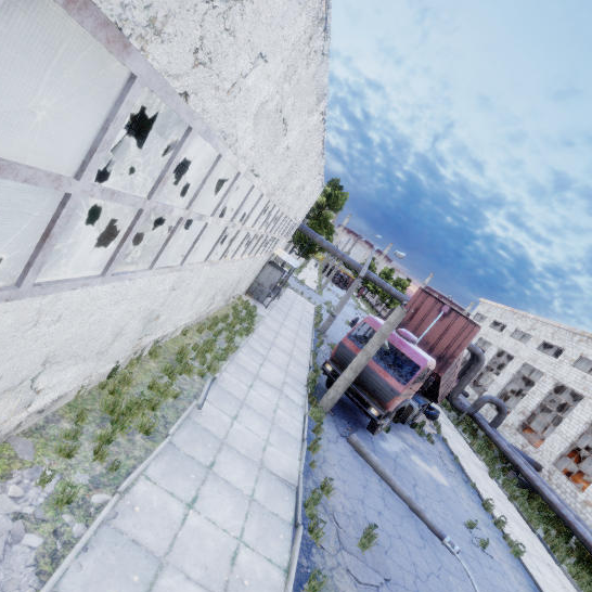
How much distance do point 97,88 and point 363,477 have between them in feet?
129

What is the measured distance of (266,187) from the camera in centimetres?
912

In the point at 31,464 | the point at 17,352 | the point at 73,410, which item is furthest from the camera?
the point at 73,410

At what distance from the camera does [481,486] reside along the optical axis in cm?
1634

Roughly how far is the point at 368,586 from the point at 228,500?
323 cm

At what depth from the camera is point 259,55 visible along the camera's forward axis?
4.52 metres

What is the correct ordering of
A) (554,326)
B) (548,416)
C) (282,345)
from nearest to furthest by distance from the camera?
(282,345) < (554,326) < (548,416)

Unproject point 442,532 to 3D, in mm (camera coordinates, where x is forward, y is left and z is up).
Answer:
(9676, -4098, -6608)

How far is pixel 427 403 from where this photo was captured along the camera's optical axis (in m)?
17.7

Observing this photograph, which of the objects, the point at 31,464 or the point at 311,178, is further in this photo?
the point at 311,178

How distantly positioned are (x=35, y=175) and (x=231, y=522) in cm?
601

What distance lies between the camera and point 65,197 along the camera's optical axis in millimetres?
3159

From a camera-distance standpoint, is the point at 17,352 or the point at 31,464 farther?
the point at 31,464

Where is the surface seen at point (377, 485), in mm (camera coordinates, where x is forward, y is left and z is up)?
(10367, -2447, -5653)

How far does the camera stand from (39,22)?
19617 mm

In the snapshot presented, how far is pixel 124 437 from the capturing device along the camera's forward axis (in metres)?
6.24

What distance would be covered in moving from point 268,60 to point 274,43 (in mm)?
209

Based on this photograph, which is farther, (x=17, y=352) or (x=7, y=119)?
(x=7, y=119)

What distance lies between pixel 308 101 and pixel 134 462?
314 inches

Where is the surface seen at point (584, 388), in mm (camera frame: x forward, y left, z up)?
(24854, -20749, -6664)

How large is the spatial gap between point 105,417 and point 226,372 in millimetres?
4508

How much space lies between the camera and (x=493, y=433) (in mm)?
23714

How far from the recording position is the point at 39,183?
9.08 feet
